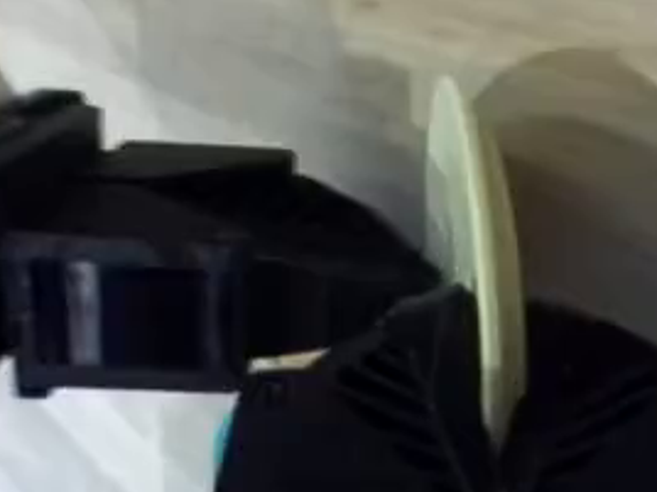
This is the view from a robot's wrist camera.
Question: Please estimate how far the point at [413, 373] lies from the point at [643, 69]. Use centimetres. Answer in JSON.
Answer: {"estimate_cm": 9.3}

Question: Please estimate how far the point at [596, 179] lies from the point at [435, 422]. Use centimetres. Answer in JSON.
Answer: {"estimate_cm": 9.5}

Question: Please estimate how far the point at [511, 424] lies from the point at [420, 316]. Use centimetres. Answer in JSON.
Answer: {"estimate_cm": 3.1}

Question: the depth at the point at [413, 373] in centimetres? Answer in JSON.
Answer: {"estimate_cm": 16.2}

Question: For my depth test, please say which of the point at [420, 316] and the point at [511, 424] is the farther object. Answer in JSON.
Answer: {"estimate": "point at [420, 316]"}

